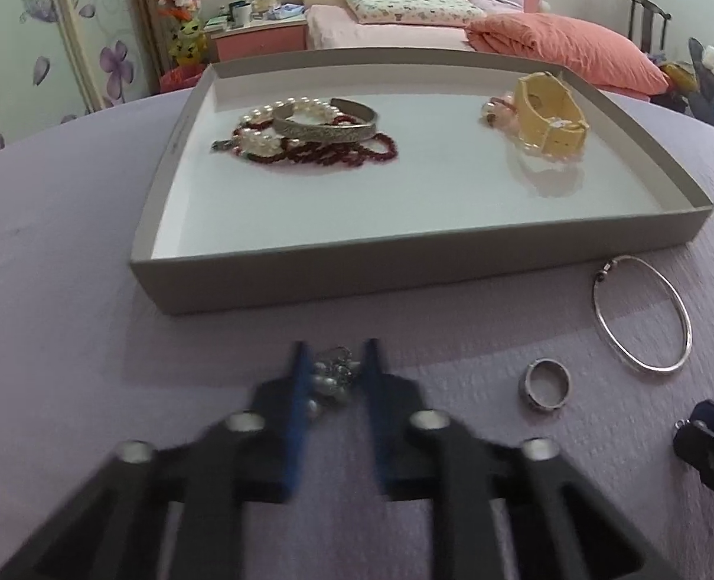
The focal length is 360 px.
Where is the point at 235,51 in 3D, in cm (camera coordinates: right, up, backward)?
(-57.5, 114.9, -140.6)

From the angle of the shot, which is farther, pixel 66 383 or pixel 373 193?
pixel 373 193

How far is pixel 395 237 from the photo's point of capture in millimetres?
119

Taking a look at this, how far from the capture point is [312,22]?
1370mm

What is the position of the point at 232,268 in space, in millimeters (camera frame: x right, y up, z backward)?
(-42, 7, -118)

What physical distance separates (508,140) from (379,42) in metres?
1.244

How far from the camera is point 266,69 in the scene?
0.783 ft

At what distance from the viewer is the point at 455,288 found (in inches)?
5.92

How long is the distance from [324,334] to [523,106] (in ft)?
0.637

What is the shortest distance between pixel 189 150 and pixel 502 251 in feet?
0.570

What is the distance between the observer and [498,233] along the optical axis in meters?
0.124

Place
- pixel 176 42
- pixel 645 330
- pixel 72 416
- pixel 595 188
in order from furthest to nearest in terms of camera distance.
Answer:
pixel 176 42 → pixel 595 188 → pixel 645 330 → pixel 72 416

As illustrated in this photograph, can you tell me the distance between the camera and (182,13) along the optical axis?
49.96 inches

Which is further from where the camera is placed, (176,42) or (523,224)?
(176,42)

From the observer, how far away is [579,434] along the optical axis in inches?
4.42

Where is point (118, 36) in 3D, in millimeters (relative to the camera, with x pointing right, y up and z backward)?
(-1070, 1131, -1070)

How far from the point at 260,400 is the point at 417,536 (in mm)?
67

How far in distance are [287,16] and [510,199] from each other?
1.792 meters

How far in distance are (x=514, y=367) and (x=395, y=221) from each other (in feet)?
0.285

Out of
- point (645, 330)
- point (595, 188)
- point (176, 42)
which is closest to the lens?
point (645, 330)

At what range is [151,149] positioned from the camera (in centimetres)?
21.4

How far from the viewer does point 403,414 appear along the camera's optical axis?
0.086 m
